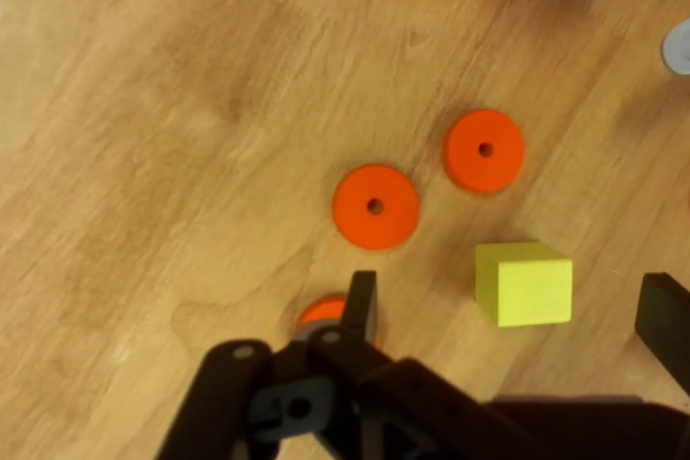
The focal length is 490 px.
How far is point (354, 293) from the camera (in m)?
0.137
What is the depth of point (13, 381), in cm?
19.3
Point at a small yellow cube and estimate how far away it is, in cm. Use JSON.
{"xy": [535, 292], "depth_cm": 20.7}
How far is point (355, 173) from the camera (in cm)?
20.7
